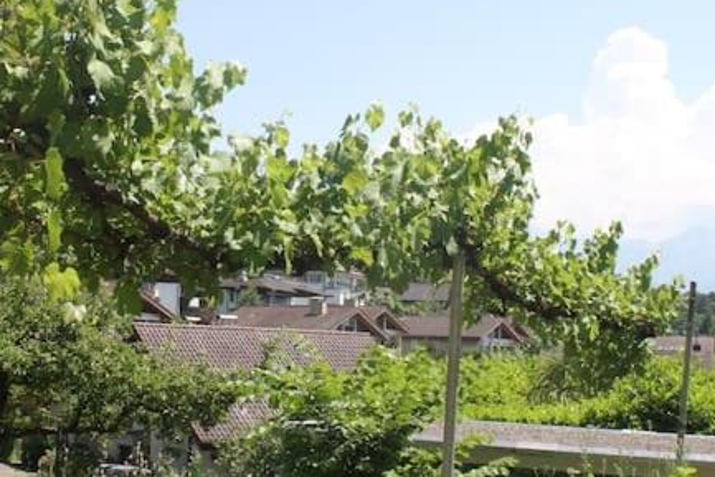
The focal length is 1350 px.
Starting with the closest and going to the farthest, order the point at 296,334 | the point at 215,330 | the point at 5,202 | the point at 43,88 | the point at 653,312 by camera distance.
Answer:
the point at 43,88 < the point at 5,202 < the point at 653,312 < the point at 296,334 < the point at 215,330

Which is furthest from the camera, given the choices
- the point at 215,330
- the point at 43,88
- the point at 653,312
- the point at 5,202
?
the point at 215,330

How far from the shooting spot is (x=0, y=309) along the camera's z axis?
20013 mm

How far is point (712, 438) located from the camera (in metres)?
17.7

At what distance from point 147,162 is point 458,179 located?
2757 millimetres

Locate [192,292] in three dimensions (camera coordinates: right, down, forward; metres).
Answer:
(-0.68, 0.22, 5.55)

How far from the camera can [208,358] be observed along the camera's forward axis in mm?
22657

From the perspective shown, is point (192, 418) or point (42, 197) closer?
point (42, 197)

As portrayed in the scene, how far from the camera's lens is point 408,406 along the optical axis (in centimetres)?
1474

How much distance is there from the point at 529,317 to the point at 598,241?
67 cm

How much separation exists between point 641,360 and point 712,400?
11407 mm

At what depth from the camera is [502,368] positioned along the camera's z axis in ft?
85.7

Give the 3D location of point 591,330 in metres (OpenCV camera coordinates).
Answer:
(1.52, 0.60, 8.78)

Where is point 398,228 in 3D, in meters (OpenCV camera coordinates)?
(0.19, -0.05, 6.21)

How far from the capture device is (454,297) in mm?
8238

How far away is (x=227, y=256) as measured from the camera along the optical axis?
17.6 feet

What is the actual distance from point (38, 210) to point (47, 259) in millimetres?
184

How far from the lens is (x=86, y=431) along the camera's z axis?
18.9 m

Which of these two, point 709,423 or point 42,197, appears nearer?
point 42,197

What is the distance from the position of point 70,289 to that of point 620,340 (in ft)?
16.7

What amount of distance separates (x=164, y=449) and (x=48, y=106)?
17.8 meters

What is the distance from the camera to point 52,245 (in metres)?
4.56

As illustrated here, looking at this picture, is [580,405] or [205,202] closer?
[205,202]
